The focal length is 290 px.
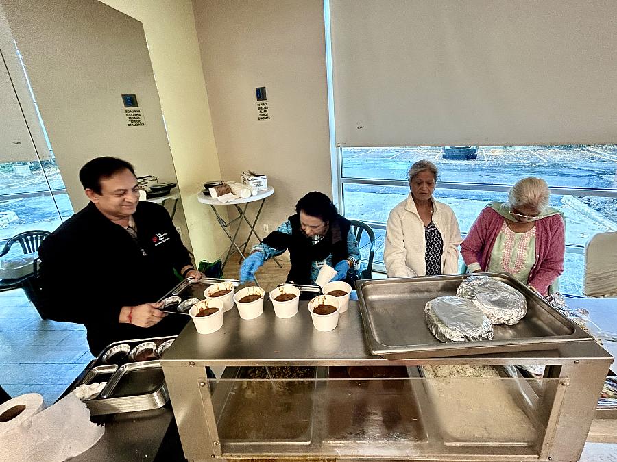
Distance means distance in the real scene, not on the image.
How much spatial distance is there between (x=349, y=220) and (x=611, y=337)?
4.52ft

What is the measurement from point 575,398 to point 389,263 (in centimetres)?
120

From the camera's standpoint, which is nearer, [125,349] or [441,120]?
[125,349]

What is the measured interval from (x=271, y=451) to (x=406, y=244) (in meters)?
1.41

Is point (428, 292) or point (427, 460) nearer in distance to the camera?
point (427, 460)

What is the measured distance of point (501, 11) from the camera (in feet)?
7.00

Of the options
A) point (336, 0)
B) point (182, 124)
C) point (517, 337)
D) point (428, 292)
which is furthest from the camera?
point (182, 124)

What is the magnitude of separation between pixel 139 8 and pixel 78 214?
6.87ft

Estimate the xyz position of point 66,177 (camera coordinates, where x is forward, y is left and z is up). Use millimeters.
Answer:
(1976, 1619, 358)

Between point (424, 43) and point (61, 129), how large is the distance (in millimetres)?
2744

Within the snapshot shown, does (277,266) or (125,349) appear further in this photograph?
(277,266)

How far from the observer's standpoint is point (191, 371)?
0.72 m

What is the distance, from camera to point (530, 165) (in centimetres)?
267

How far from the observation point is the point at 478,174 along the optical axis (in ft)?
9.25

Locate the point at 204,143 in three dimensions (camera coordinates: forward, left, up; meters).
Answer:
(3.36, 1.18, 1.00)

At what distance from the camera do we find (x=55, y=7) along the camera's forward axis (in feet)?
6.34

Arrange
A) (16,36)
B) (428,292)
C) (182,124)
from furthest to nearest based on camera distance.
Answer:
(182,124) → (16,36) → (428,292)

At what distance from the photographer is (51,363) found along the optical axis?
6.81 ft

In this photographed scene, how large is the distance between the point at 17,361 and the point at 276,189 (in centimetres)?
259

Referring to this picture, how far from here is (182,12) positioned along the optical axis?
2.93m

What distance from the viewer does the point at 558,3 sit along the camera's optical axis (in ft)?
6.57

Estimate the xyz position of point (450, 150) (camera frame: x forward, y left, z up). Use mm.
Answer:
(2842, -1364, 779)

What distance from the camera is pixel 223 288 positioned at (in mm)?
968
